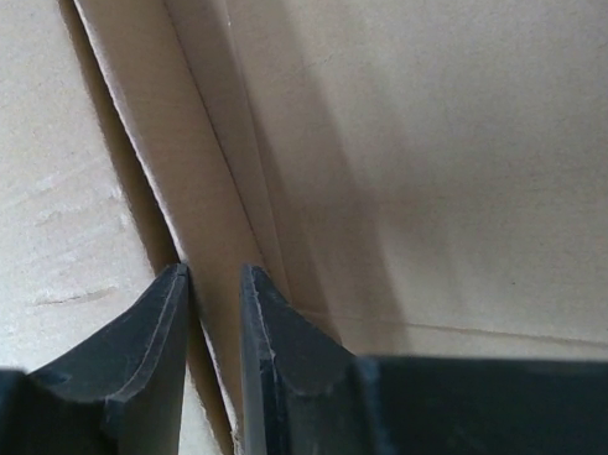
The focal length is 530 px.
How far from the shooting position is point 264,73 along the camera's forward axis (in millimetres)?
177

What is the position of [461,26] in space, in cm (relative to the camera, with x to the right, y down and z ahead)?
(3.8, -5.0, 13.8)

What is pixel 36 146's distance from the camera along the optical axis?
150 millimetres

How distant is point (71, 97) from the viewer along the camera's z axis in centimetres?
14.3

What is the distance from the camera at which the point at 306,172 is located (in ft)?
0.584

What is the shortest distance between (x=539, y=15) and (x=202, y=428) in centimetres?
13.2

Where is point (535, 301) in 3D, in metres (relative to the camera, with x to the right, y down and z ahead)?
(0.057, 0.018, 0.146)

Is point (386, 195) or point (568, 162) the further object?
point (386, 195)

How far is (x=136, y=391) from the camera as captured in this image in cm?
6.3

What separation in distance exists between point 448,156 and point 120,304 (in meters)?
0.101

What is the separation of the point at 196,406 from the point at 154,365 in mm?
72

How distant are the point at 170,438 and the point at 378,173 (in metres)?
0.096

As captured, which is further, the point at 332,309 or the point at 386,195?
the point at 332,309

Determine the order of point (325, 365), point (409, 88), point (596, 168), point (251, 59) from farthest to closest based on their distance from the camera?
point (251, 59)
point (409, 88)
point (596, 168)
point (325, 365)

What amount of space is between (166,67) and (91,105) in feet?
0.137

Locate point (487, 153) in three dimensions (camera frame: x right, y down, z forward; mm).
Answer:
(45, -19, 143)

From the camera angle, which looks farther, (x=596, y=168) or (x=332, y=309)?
(x=332, y=309)

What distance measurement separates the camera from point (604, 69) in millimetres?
124

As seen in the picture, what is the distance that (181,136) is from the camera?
0.552 feet

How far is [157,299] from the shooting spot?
4.28 inches

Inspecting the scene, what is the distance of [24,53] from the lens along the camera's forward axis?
0.145 meters

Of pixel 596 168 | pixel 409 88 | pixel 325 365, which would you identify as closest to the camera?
pixel 325 365

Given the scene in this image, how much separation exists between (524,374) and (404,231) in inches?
5.00
